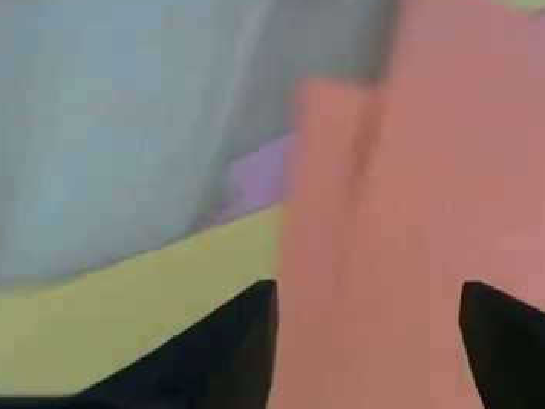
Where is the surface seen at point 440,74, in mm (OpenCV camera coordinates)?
(60, -46, 172)

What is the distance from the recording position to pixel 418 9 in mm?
173

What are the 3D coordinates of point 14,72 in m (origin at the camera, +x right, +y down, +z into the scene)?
(-0.079, -0.040, 0.159)

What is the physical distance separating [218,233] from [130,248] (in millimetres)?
28

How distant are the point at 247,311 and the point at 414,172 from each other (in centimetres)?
10.4

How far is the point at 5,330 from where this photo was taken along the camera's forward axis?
0.498ft

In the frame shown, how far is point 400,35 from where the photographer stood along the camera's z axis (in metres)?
0.172

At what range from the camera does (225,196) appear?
0.164m

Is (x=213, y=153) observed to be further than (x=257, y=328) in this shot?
Yes

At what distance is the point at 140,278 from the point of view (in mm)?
157

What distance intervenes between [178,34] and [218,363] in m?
0.128

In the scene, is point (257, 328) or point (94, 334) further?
point (94, 334)

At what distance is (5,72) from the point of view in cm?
15.8

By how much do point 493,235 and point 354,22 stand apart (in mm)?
89

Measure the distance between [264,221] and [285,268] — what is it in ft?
0.055

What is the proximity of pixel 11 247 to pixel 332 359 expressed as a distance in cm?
10.5

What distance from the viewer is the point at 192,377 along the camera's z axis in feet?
0.200

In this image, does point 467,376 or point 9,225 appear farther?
point 9,225

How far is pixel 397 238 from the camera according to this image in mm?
165

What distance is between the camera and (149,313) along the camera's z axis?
0.156 m

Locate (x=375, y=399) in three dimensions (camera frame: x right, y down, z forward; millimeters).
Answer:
(34, 64, 160)
